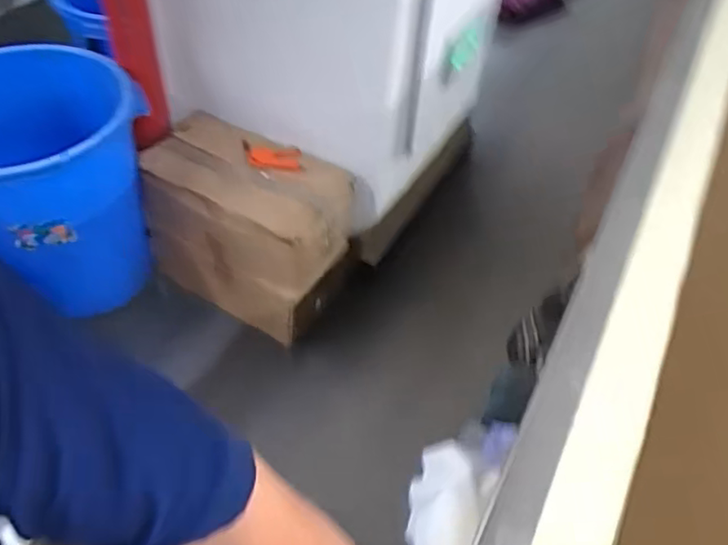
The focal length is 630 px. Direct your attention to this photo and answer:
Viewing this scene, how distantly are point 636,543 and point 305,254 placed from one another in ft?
3.005

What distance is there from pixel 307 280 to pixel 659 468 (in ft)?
2.995

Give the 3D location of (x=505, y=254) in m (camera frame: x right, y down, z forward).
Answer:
(0.399, -0.052, 1.776)

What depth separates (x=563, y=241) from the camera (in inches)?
68.25

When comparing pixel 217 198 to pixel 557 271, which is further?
pixel 557 271

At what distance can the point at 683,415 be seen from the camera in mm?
925

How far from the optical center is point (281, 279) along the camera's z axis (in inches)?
62.81

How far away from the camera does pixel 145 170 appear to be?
1552 mm

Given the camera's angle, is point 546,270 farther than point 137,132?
Yes

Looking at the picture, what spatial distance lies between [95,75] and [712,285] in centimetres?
132.0

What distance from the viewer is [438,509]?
1.051 m

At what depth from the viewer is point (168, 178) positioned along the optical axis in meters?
1.535

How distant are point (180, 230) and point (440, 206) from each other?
2.456 feet

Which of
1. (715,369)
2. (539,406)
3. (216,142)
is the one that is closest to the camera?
(539,406)

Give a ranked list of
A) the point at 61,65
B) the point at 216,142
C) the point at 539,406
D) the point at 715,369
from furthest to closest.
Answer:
1. the point at 216,142
2. the point at 61,65
3. the point at 715,369
4. the point at 539,406

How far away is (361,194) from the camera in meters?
1.654

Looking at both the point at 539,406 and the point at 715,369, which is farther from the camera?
the point at 715,369

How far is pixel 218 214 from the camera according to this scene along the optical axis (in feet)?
5.025

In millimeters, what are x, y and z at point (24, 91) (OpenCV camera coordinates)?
(-786, -418, 1458)

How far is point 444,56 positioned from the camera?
169.7cm

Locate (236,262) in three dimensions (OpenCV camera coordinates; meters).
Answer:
(-0.327, -0.026, 1.612)

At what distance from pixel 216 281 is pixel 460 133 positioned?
909mm

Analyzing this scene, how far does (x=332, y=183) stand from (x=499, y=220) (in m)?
0.517
